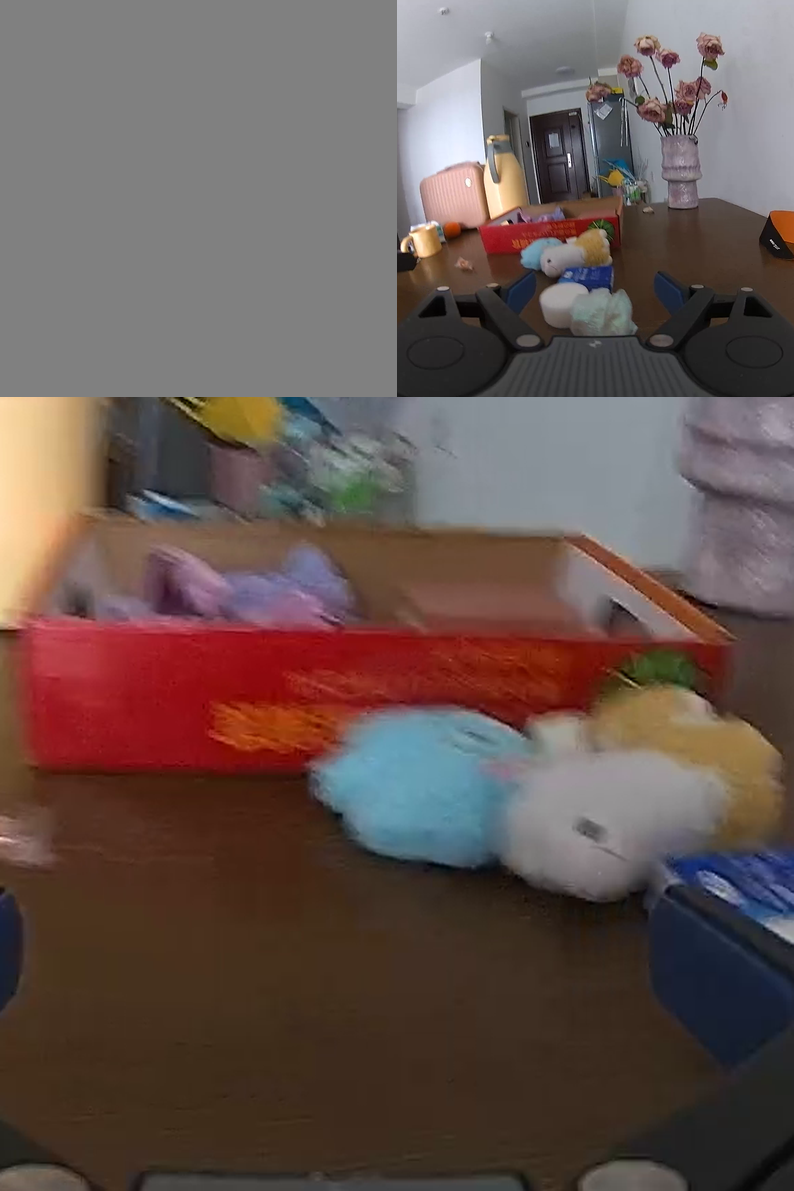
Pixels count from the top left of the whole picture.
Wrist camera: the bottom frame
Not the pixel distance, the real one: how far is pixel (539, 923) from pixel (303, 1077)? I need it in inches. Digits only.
4.6
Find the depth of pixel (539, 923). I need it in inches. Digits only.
14.4
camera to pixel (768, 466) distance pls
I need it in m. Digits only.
0.729
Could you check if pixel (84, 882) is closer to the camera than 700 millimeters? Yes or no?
Yes
